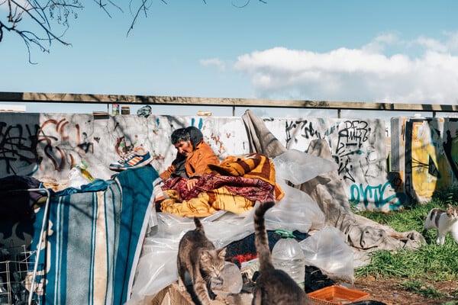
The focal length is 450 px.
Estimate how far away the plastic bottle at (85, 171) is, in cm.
459.6
